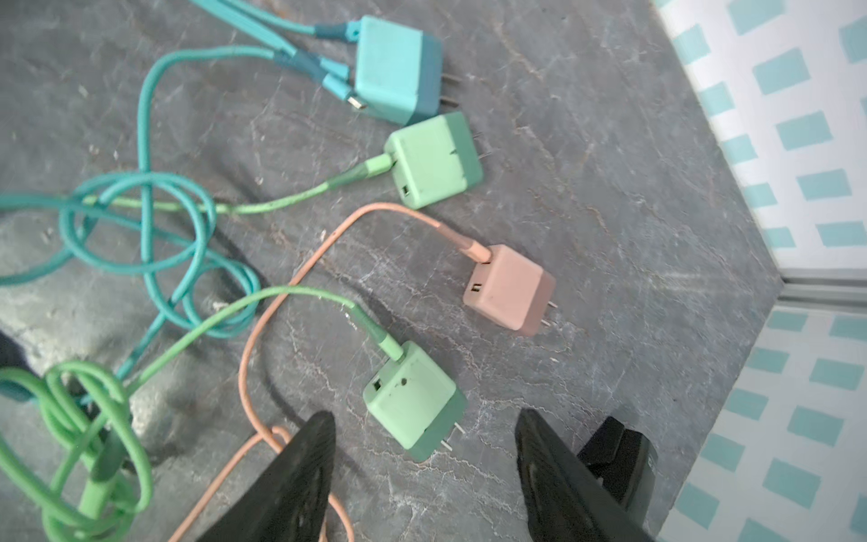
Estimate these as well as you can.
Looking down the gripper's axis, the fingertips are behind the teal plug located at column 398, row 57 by 5.1 in.
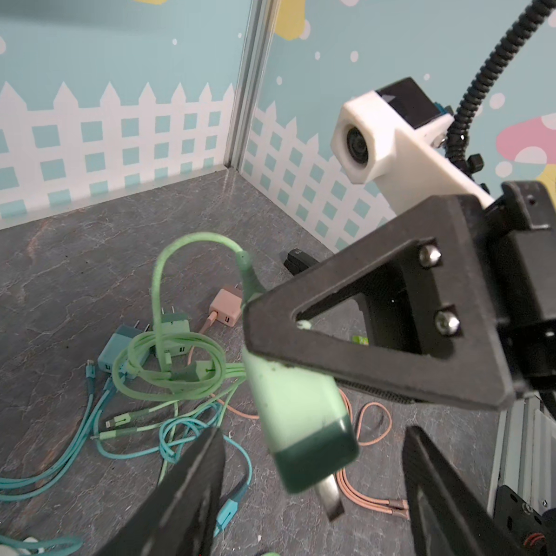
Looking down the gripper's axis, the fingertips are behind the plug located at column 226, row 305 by 12.0 in.
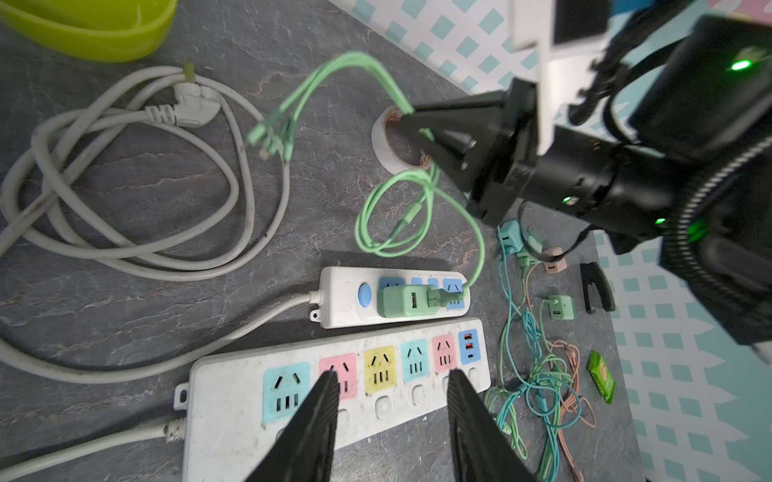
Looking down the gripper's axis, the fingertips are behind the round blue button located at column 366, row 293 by 5.6 in.
